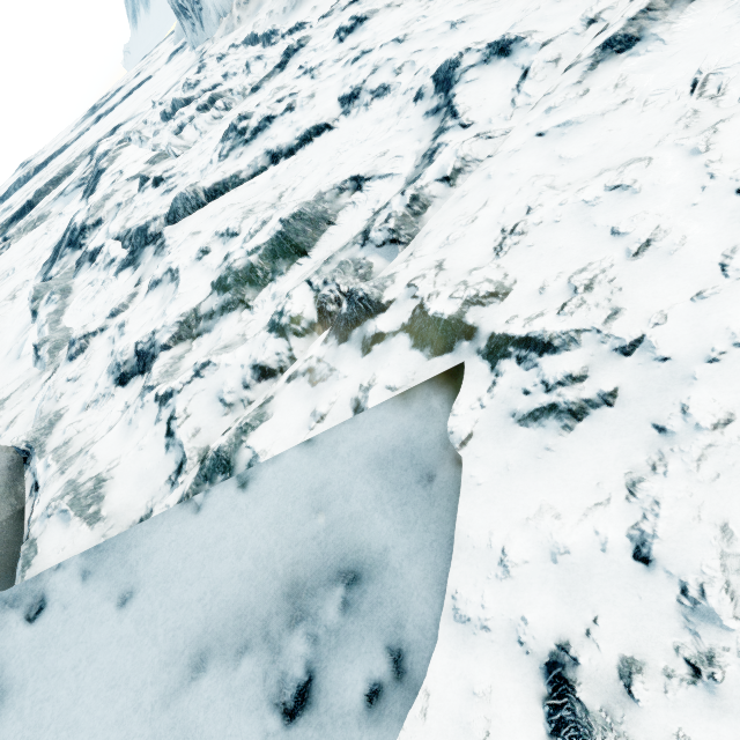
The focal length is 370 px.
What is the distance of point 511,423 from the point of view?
1512mm

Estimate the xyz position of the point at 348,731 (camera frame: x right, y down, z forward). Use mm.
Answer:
(-67, 1136, 1163)

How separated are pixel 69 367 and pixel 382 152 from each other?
398cm

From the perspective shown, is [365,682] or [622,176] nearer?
[365,682]

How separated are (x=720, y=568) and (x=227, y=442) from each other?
7.16 feet

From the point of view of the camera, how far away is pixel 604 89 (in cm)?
243

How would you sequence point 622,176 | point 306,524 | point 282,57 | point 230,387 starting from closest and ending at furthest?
point 306,524 → point 622,176 → point 230,387 → point 282,57

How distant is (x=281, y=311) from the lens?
2.54 meters

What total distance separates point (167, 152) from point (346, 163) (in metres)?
5.93

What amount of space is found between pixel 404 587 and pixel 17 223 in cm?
1813

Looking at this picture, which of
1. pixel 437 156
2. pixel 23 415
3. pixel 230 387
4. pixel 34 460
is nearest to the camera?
pixel 230 387

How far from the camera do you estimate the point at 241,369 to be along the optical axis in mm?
2561

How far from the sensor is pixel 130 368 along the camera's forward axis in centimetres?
346

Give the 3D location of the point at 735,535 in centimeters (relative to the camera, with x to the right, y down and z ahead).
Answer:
(105, 47, 106)

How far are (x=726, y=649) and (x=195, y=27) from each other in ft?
71.5

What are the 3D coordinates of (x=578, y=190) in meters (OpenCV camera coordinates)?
(1.10, -0.95, 1.95)

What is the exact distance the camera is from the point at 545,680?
43.6 inches

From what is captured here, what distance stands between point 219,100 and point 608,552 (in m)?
9.11

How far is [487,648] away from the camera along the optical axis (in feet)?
3.98

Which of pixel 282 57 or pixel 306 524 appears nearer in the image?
pixel 306 524

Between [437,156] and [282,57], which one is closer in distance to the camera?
[437,156]

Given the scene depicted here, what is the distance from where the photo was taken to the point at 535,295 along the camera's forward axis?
5.60 feet

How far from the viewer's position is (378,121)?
386 cm
